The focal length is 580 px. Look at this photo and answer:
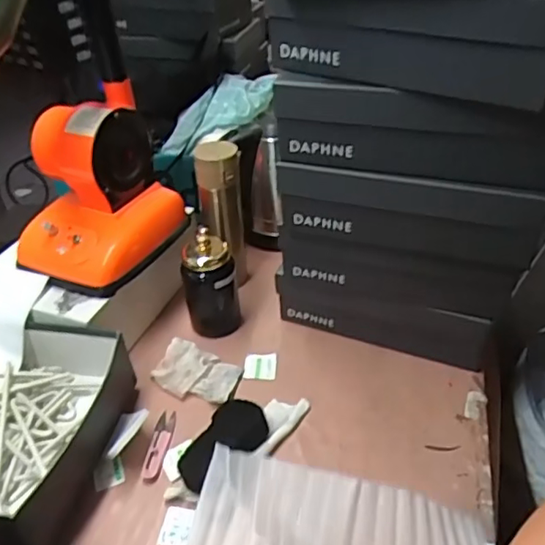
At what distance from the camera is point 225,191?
83.9cm

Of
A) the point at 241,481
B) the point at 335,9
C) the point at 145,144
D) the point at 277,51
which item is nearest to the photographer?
the point at 241,481

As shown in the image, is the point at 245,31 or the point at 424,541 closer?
the point at 424,541

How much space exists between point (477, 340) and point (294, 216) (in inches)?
11.30

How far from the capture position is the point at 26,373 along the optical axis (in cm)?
75.8

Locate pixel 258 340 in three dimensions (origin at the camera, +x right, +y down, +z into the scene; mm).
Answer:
(-21, 99, 848)

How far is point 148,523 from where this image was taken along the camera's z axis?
63.6cm

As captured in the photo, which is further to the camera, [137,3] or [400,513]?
[137,3]

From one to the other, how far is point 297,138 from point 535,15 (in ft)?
0.87

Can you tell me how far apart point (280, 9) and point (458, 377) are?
0.51 m

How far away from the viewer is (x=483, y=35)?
50.0 centimetres

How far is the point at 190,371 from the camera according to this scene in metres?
0.77

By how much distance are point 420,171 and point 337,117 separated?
10.6cm

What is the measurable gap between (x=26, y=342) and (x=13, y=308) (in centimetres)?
4.7

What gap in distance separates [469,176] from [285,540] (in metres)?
0.40

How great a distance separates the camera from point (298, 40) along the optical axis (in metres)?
0.63

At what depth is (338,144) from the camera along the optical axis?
0.63 m

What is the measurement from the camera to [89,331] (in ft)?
2.39

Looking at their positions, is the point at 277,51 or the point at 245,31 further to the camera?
the point at 245,31

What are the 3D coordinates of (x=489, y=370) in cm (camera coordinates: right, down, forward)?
(28.8, 13.0, 76.6)

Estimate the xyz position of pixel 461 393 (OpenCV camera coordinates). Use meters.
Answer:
(0.247, 0.157, 0.754)

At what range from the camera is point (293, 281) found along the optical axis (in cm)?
80.4

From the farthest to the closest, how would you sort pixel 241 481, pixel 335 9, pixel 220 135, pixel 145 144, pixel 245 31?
pixel 245 31 > pixel 220 135 > pixel 145 144 > pixel 335 9 > pixel 241 481
